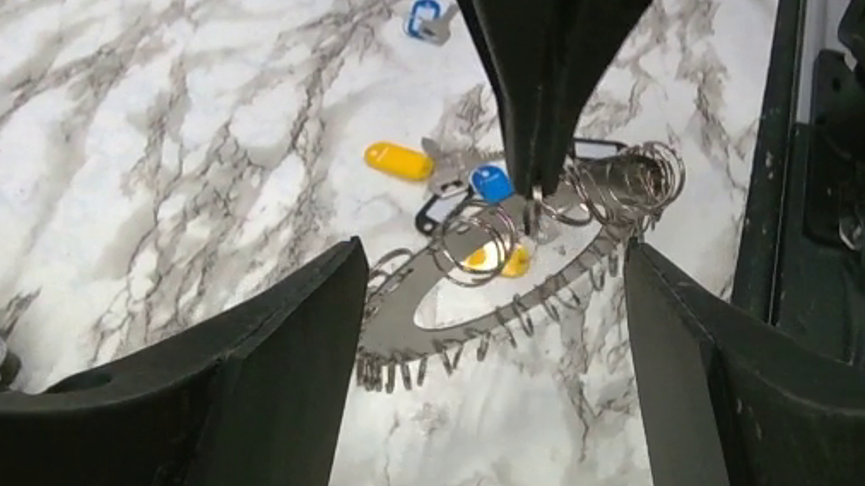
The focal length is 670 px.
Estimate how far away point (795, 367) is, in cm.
8.2
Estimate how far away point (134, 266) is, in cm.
38.8
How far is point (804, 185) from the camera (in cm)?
47.2
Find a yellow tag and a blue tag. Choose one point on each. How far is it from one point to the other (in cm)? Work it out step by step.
Yellow tag: pixel (387, 158), depth: about 44.9 cm
Blue tag: pixel (489, 180), depth: about 44.6 cm
Offset across the image: about 7.0 cm
Depth offset = 44.9 - 44.6 = 0.3 cm
Distance = sqrt(offset across the image^2 + depth offset^2) = sqrt(7.0^2 + 0.3^2) = 7.0 cm
